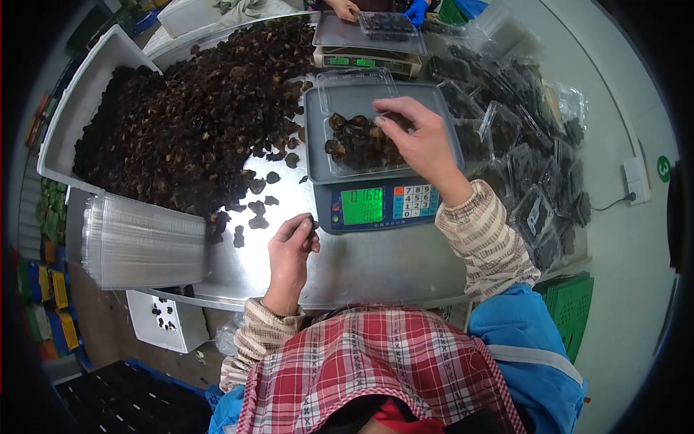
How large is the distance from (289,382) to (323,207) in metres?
0.361

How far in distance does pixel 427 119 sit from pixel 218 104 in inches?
22.42

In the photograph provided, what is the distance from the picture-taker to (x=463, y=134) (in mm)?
520

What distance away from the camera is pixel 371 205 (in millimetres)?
491

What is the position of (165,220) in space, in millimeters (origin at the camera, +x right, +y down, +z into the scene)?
(-383, 6, 355)

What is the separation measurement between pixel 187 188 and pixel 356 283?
0.496 m

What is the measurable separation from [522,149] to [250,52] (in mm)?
913

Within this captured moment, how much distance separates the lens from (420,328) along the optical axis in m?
0.234

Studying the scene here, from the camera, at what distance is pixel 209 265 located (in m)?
0.523

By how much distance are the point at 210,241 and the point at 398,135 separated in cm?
54.3

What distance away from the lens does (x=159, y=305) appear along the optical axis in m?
1.114

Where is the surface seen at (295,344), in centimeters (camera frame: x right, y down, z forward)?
(-6.4, 16.0, 24.3)

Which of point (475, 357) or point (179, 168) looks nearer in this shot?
point (475, 357)

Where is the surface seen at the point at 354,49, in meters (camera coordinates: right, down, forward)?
(0.025, -0.507, 0.533)

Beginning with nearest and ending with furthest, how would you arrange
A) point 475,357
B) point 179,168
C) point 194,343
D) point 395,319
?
1. point 475,357
2. point 395,319
3. point 179,168
4. point 194,343

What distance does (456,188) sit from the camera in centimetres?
25.8

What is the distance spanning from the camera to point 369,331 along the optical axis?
0.252 m

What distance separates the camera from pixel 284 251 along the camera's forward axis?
32.2cm

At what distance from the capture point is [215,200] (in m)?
0.511

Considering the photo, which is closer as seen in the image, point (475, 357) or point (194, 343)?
point (475, 357)

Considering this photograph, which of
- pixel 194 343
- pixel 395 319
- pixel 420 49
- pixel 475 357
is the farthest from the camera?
pixel 194 343

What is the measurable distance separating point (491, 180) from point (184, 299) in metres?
0.953
